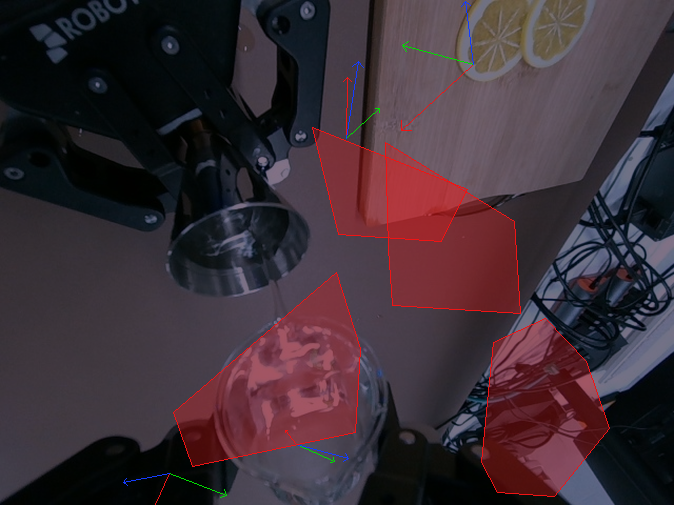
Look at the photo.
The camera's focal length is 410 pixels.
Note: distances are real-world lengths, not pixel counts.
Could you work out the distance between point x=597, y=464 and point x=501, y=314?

546 mm

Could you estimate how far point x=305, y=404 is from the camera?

143 mm

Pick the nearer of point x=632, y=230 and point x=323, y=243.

point x=323, y=243

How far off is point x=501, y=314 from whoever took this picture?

589 mm

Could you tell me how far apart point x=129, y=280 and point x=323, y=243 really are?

161 mm

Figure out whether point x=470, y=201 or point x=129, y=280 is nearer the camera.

point x=129, y=280

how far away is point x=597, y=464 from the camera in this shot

856 mm

